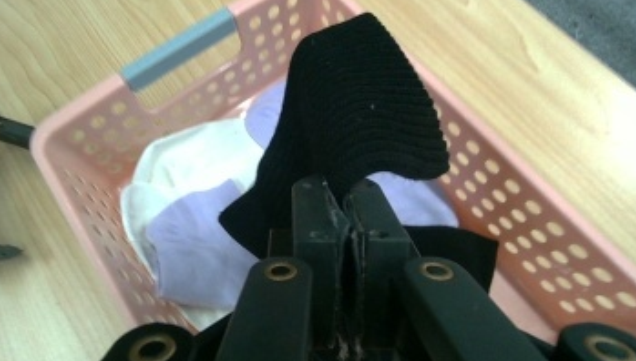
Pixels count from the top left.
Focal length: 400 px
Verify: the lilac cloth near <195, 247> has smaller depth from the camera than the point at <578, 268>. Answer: nope
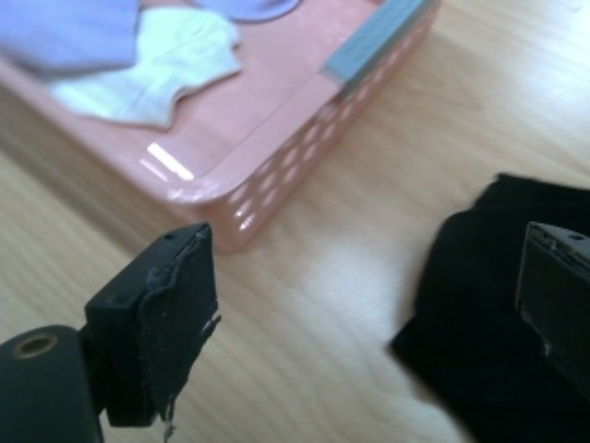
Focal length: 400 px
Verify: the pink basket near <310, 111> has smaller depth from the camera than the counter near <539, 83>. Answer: yep
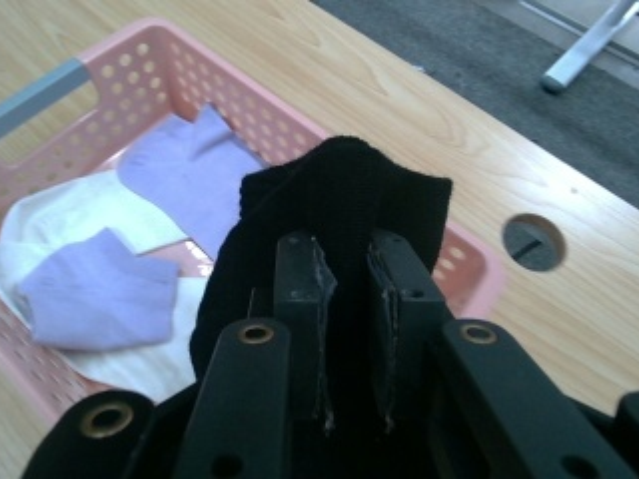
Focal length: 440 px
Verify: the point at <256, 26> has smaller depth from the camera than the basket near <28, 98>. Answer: nope
